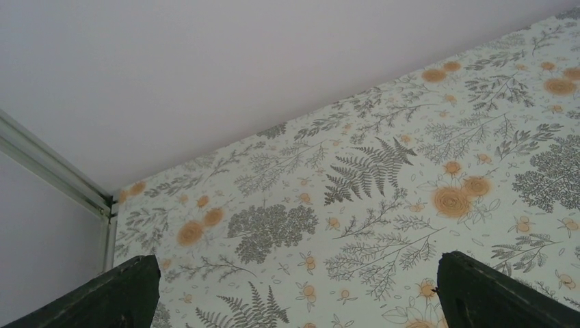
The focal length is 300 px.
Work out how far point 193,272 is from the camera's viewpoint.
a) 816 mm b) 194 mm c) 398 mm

c) 398 mm

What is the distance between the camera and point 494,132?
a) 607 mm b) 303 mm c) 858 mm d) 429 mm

d) 429 mm

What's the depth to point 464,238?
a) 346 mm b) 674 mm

a) 346 mm

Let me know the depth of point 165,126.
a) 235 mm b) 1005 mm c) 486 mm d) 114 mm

c) 486 mm

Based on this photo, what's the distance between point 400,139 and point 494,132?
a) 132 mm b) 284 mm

a) 132 mm

